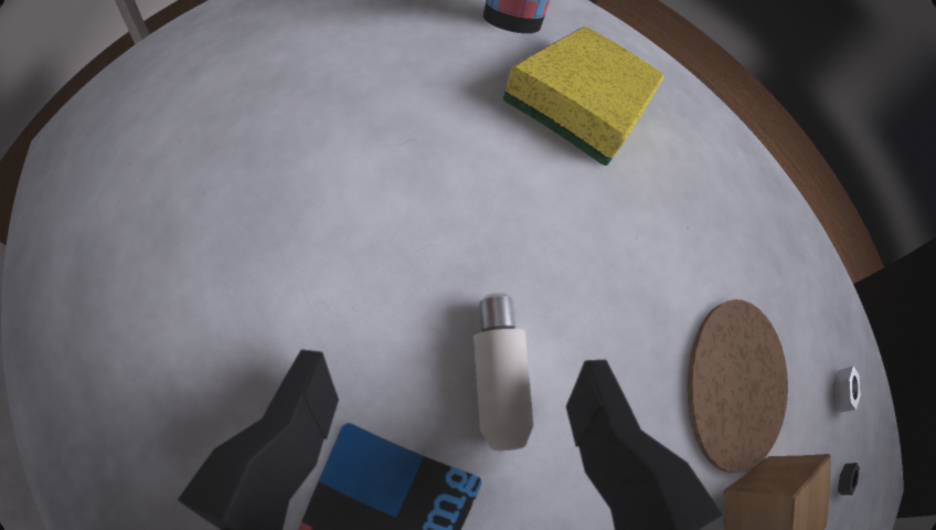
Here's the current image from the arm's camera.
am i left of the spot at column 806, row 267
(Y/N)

Y

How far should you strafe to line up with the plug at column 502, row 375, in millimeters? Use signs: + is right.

16

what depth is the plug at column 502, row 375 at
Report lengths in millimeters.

101

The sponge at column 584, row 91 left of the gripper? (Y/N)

N

